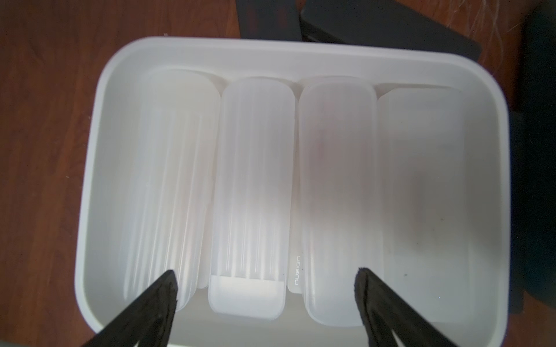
- deeper of the surface at (447, 116) and the surface at (45, 68): surface at (45, 68)
- range the surface at (373, 58) to the surface at (447, 116) (millimetres): 88
- the surface at (45, 68) to the surface at (182, 289) straight line (millimetres): 304
- camera depth of the surface at (373, 58) (millimetres): 171
- the surface at (119, 221) z distance from camera (millimetres): 194
- distance camera to the surface at (309, 312) (millimetres): 184
- estimated depth of the surface at (343, 312) (millimetres): 179
